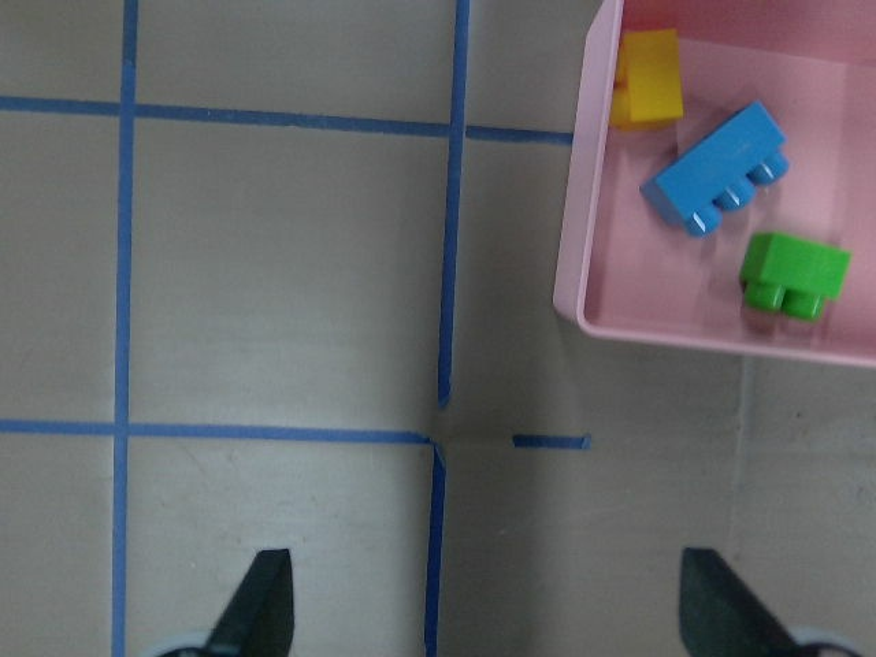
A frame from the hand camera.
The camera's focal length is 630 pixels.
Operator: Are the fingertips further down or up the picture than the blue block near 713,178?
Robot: down
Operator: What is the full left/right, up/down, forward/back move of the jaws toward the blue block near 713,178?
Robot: 0.179 m right; 0.132 m up; 0.309 m forward
